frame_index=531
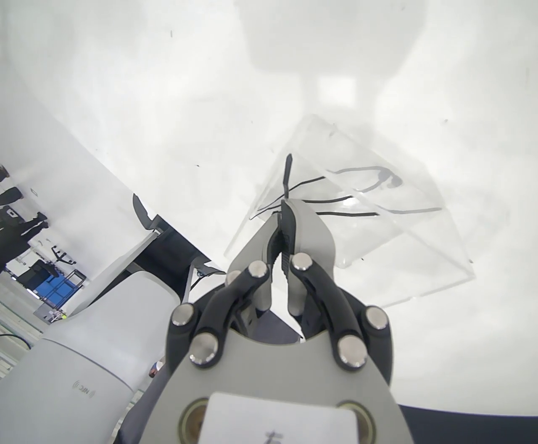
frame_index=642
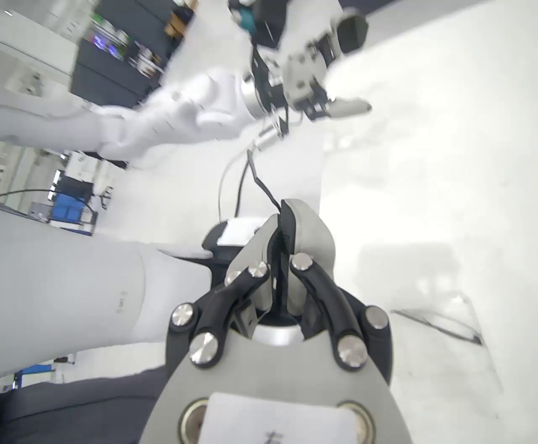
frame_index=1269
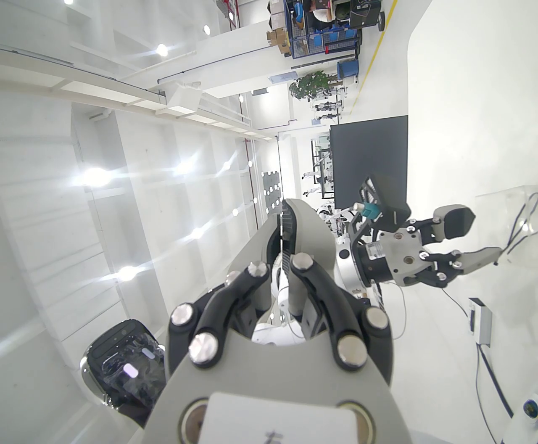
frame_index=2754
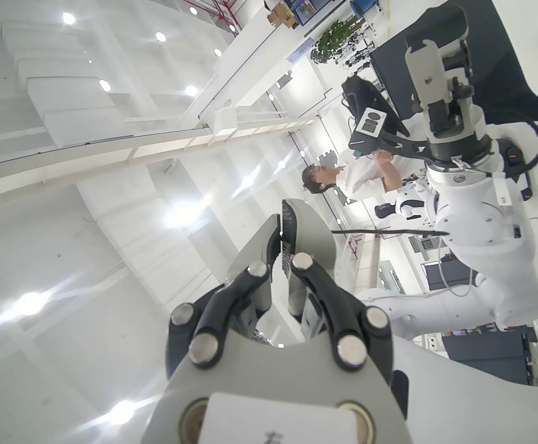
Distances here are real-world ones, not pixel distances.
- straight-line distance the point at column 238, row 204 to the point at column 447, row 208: 418.4 cm.
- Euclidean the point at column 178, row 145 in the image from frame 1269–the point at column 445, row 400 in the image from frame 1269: 588.6 cm.
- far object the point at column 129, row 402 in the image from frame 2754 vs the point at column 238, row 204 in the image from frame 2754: The point at column 238, row 204 in the image from frame 2754.
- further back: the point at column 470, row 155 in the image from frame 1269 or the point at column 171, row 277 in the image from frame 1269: The point at column 171, row 277 in the image from frame 1269.
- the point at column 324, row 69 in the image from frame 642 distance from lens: 27.3 cm.
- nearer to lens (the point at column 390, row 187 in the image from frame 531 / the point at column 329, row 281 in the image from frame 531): The point at column 329, row 281 in the image from frame 531.
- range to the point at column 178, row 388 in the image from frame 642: 5.2 cm.
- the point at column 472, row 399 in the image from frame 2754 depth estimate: 25.9 cm.
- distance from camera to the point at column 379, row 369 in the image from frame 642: 6.0 cm.
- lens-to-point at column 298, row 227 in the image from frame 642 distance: 10.1 cm.
